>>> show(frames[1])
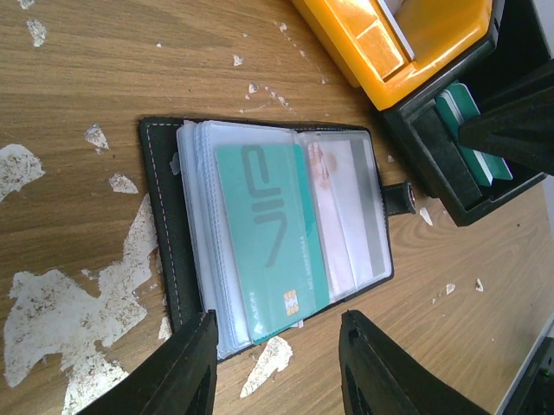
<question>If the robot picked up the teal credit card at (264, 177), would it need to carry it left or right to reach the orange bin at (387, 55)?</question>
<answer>right</answer>
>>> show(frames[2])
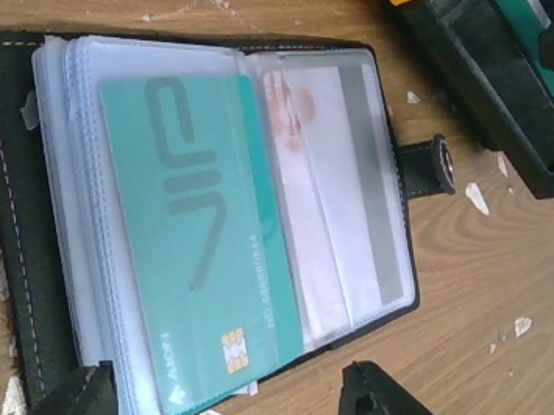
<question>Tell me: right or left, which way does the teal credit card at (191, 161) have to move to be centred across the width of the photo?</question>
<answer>right</answer>
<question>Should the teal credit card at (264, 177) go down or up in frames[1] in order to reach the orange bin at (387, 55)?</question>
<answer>up</answer>
